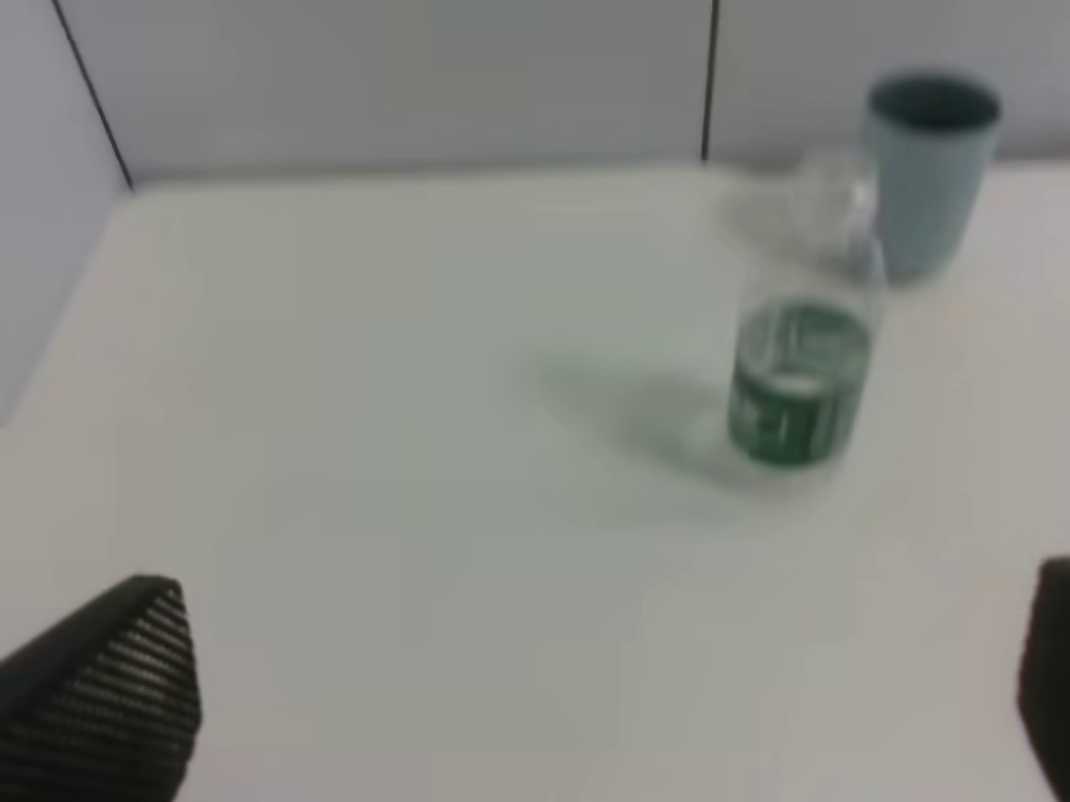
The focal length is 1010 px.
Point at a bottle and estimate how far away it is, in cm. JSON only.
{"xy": [803, 376], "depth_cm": 40.5}
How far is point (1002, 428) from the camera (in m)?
0.468
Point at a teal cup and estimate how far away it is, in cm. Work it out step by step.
Position in the image: (932, 162)
Edge pixels: (932, 71), (932, 271)
Size in pixels = 271 - 71 = 200 px
Real size ≈ 11.3 cm
Depth = focal length * real size / size in pixels = 1010 * 11.3 / 200 = 57.1 cm
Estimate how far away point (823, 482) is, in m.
0.446
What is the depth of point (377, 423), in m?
0.495
